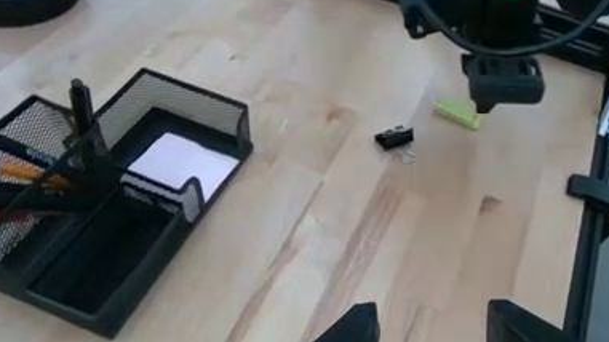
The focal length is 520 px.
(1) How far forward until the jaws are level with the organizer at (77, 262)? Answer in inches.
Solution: 9.8 in
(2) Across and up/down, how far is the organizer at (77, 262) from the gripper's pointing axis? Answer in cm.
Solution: Left 23.4 cm; down 9.8 cm
